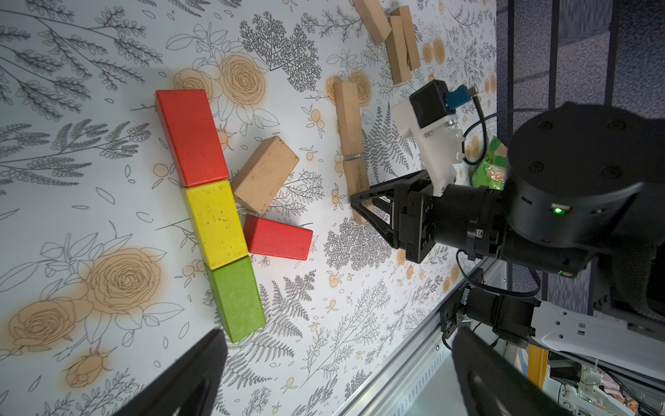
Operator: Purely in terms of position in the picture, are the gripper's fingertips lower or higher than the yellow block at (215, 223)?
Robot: In the picture, the gripper's fingertips appear lower than the yellow block at (215, 223).
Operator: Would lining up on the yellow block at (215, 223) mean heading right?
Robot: No.
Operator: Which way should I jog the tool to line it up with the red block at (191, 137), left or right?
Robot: The red block at (191, 137)? left.
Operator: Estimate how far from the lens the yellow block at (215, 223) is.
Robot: It's 173mm away.
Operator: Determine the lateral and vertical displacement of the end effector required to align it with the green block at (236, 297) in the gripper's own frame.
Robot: It's 80mm left and 57mm down in the gripper's frame.
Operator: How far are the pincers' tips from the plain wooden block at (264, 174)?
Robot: My estimate: 138mm.
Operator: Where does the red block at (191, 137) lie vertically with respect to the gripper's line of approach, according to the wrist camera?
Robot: Looks like 55mm up.
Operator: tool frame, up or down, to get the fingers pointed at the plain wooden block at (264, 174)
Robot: You'd move up.
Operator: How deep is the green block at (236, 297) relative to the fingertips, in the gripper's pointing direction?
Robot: 73mm ahead.
